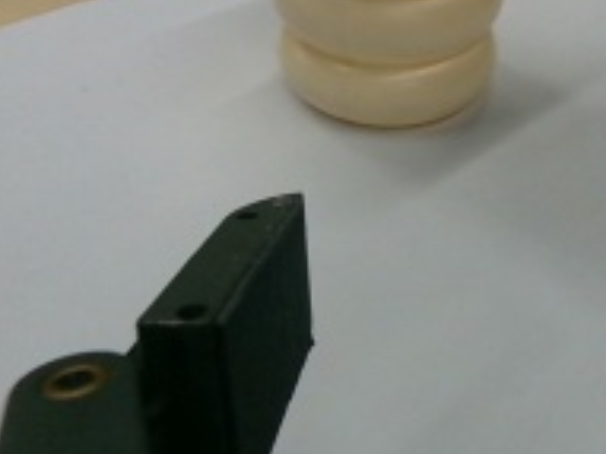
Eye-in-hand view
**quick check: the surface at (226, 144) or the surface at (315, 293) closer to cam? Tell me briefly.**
That's the surface at (315, 293).

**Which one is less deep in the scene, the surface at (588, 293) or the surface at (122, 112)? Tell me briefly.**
Should be the surface at (588, 293).

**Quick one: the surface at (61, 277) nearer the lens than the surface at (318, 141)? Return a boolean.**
true

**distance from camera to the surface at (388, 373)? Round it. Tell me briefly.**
The depth is 0.22 m.

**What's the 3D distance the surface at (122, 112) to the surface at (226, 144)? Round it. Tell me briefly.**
Just about 0.06 m.

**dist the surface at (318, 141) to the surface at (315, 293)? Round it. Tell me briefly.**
0.09 m or so.

